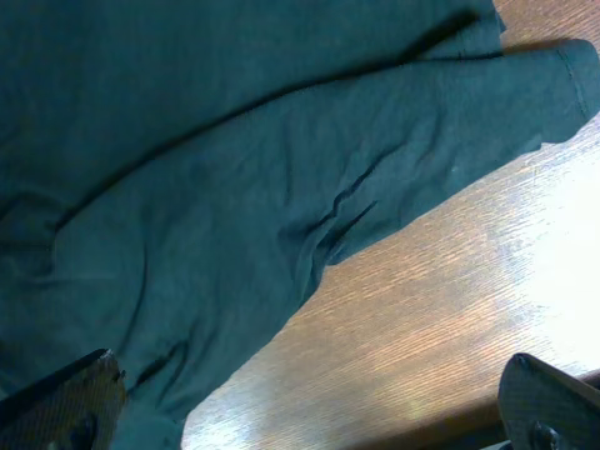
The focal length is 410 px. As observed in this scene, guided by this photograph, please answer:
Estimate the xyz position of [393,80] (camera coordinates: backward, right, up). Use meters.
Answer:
(-0.282, 0.065, 0.101)

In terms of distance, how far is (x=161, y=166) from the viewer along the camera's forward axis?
339mm

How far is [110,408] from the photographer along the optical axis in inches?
3.62

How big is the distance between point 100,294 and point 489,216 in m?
0.340

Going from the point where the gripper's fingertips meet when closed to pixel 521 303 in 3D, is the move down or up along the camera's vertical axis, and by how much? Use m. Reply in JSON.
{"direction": "down", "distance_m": 0.024}

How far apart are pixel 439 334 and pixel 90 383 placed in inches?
11.24

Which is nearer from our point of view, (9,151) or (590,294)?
(590,294)

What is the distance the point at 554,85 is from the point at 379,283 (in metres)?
0.181

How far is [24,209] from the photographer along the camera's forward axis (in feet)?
1.252

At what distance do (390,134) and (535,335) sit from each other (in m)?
0.188

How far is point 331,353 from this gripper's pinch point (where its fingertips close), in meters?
0.260

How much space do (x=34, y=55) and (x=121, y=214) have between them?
0.500 feet

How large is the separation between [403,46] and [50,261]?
35.9 cm

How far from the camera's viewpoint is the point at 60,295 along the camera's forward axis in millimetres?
388

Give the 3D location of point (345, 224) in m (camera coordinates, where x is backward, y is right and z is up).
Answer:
(-0.313, 0.035, 0.001)

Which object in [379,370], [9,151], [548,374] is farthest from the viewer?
[9,151]

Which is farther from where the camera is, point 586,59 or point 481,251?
point 481,251

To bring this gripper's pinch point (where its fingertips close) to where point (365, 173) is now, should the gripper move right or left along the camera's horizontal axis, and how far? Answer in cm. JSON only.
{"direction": "right", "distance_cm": 4.6}

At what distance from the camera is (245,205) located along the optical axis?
32.9 cm

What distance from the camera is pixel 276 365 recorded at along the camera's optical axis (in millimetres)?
358

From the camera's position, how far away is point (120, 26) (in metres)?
0.324

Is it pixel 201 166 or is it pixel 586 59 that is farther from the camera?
pixel 201 166

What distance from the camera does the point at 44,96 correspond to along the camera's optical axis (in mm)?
353

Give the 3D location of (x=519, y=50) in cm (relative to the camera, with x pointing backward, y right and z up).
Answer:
(-26.4, 14.7, 11.7)

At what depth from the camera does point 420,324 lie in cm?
32.0

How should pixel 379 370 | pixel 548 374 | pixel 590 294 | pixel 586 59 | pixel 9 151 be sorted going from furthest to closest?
pixel 9 151
pixel 379 370
pixel 590 294
pixel 586 59
pixel 548 374

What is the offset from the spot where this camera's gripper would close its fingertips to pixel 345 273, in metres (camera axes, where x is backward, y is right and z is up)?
(-0.230, 0.034, -0.004)
